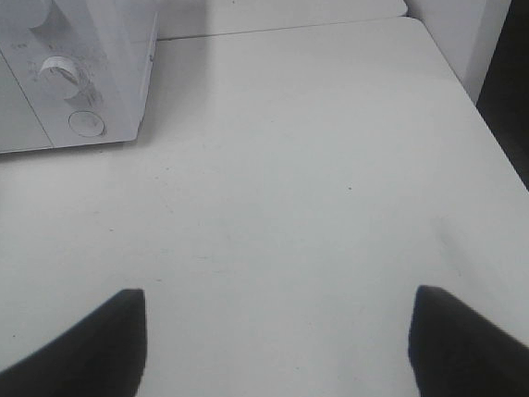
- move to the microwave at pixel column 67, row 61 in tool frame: Left: 7.5 inches, up: 1.5 inches and forward: 14.1 inches
